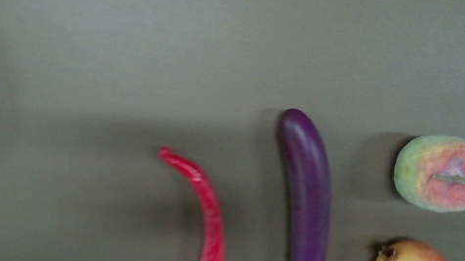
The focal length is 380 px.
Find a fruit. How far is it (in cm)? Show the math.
Position in the image: (438, 167)
Edges: (439, 135), (439, 211)
Span in pixels = 211 − 135 = 76 px
True span ≈ 7.3 cm
Distance from the camera = focal length × true span ÷ span in pixels = 380 × 7.3 ÷ 76 = 36.5 cm
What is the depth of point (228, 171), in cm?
38.9
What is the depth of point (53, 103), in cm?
35.4
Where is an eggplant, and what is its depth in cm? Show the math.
Position in the image: (306, 162)
Edges: (288, 209), (329, 206)
Span in pixels = √((329 − 288)² + (209 − 206)²) = 41 px
True span ≈ 4.0 cm
Distance from the camera = focal length × true span ÷ span in pixels = 380 × 4.0 ÷ 41 = 37.1 cm
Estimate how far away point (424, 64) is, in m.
0.389
